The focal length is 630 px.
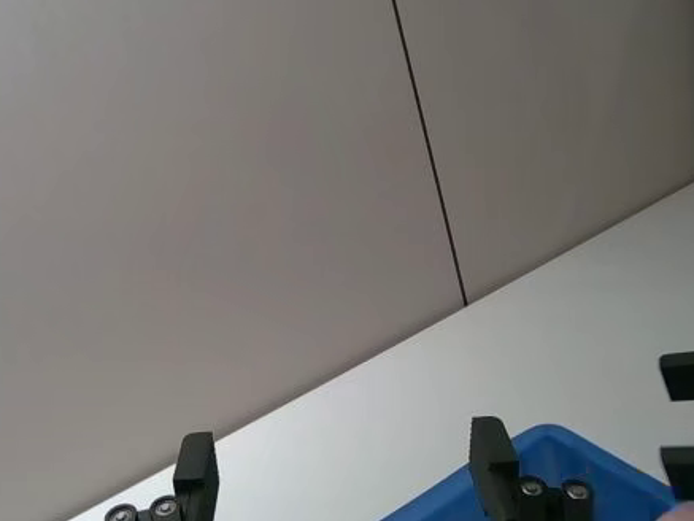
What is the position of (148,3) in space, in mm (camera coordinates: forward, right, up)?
(453, -149, 193)

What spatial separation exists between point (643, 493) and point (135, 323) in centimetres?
36.1

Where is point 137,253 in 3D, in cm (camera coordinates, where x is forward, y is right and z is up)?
(47.8, -16.3, 0.5)

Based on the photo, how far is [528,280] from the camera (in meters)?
0.676

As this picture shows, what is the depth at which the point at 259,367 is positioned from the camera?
552 mm

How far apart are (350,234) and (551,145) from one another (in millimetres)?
261

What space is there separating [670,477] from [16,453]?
437mm

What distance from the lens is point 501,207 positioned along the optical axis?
66.1cm

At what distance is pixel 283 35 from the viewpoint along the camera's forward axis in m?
0.510

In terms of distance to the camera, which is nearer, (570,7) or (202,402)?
(202,402)

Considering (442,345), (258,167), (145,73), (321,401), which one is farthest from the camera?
(442,345)

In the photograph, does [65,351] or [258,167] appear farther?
[258,167]

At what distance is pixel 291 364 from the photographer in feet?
1.863

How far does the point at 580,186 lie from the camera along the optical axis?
0.714 metres

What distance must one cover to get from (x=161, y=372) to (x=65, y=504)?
0.123m

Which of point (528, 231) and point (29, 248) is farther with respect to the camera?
point (528, 231)

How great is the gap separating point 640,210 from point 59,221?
65.4 centimetres

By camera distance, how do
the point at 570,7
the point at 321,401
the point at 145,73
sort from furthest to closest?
the point at 570,7 > the point at 321,401 > the point at 145,73

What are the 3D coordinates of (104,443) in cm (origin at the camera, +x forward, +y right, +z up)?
(49.1, -19.3, -14.6)

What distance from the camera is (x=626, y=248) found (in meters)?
0.689

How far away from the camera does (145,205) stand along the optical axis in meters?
0.476

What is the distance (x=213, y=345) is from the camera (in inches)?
20.67

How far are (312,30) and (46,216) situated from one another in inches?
10.31
